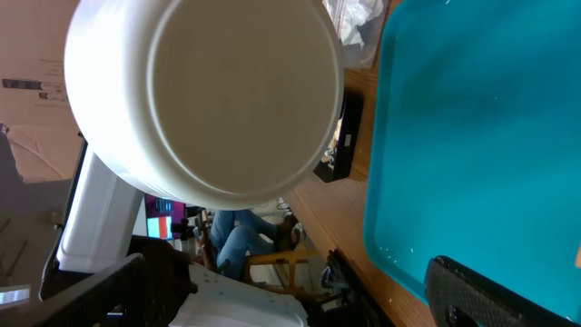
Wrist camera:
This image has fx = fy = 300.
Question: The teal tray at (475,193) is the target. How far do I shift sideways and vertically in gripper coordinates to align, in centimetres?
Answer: 21.7 centimeters right; 10.5 centimeters down

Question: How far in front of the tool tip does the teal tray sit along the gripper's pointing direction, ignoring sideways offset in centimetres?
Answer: ~22.6 centimeters

